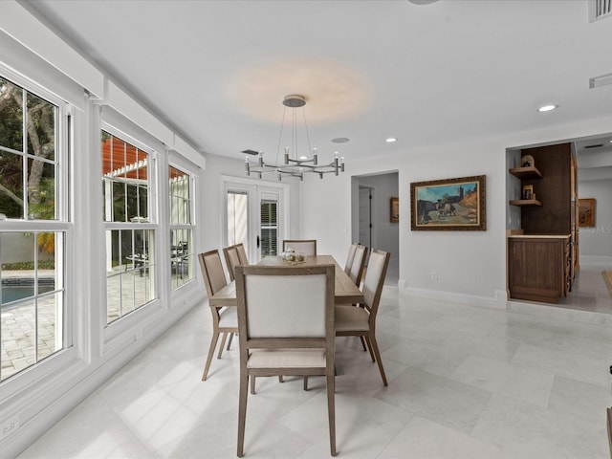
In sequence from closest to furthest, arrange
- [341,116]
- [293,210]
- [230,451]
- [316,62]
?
[230,451], [316,62], [341,116], [293,210]

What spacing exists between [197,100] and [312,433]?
2.92 m

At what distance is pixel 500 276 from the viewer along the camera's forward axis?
4.31 meters

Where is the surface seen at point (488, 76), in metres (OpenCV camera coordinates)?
(1.48, -1.25, 2.55)

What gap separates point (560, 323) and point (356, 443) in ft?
11.2

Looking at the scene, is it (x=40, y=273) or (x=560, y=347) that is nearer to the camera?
(x=40, y=273)

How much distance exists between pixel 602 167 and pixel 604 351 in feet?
23.3

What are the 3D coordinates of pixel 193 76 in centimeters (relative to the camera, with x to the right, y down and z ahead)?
(-91, -124, 255)

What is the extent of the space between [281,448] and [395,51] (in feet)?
8.38

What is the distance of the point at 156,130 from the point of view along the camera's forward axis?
3127mm

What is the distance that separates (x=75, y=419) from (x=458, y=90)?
12.4ft

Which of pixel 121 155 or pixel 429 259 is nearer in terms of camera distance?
pixel 121 155

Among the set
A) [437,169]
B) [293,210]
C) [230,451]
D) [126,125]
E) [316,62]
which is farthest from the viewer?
[293,210]

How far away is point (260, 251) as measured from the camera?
5992mm

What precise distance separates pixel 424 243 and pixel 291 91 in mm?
3357

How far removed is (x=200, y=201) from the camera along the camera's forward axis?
4.84 m

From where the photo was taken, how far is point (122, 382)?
2350 millimetres

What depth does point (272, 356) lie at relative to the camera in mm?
1737

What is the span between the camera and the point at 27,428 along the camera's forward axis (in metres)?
1.68

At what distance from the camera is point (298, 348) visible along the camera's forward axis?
1.74 meters

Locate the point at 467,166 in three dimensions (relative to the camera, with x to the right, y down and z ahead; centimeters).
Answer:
(234, -91, 456)

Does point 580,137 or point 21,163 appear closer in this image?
point 21,163

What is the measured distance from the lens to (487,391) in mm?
2186
